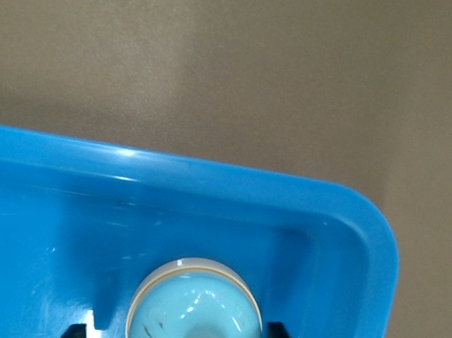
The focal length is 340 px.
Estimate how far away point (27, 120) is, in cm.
15.7
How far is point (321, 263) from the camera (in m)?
0.166
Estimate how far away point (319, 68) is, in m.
0.163
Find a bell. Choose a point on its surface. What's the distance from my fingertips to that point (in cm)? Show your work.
Where the fingertips would meet: at (176, 331), depth ≈ 16.4 cm
Bell: at (193, 334), depth ≈ 13.2 cm
Forward = object depth − fingertip depth = 13.2 − 16.4 = -3.2 cm
Right of the fingertips ≈ 0.8 cm
Down from the fingertips ≈ -1.0 cm
Distance = √(forward² + right² + down²) = √((-3.2)² + 0.8² + (-1.0)²) = 3.4 cm
